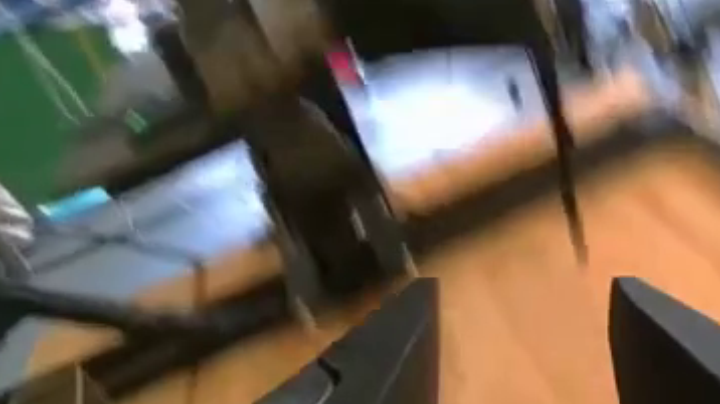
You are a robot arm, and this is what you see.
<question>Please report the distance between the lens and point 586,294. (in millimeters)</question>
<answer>514</answer>
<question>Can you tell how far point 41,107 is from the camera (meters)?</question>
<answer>3.033</answer>
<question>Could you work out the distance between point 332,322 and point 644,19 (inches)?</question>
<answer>70.3</answer>
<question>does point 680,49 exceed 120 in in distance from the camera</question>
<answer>No</answer>
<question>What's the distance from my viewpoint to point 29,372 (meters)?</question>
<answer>0.722</answer>
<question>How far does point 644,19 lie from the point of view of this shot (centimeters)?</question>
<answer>196.2</answer>
